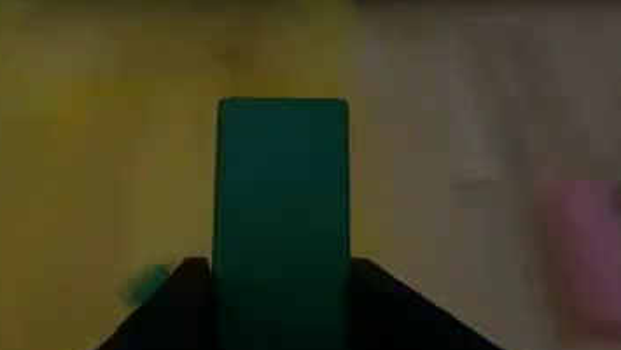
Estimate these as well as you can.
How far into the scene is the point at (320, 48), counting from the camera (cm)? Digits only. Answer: 28.5
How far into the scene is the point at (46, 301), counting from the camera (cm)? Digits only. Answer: 24.1
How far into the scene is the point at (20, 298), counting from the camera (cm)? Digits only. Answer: 24.2
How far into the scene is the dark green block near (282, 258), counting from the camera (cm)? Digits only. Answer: 8.9
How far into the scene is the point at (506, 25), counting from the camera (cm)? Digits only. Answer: 37.8
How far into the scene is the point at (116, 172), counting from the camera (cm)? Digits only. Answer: 29.1
